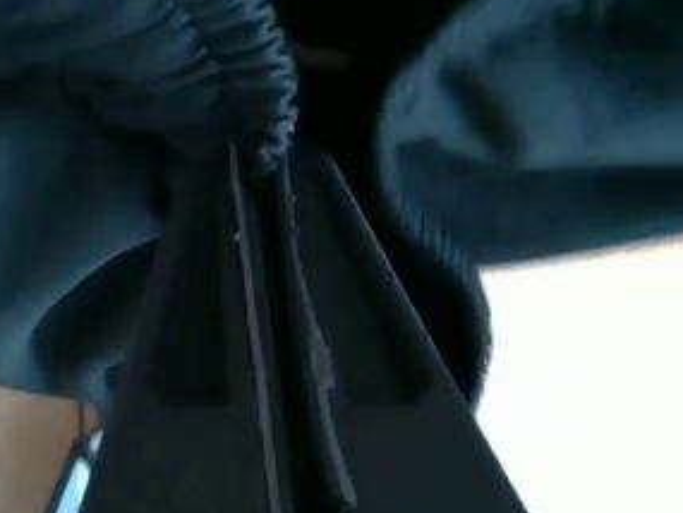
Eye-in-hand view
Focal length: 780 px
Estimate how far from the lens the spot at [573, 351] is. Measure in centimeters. Roughly 146.2 cm.
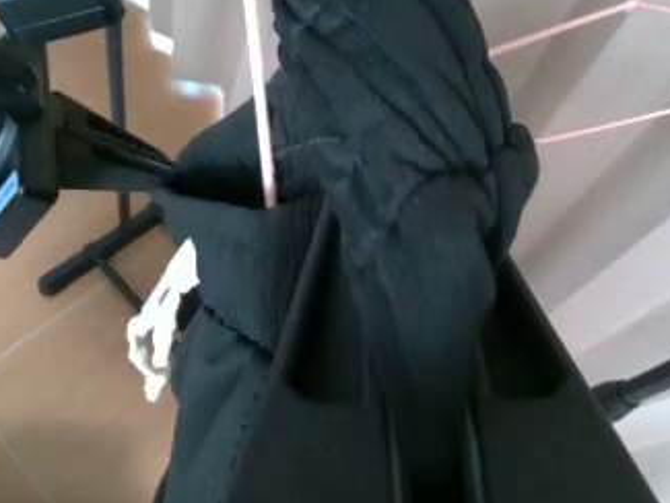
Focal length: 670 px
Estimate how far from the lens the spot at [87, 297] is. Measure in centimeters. Roughly 139.0 cm.
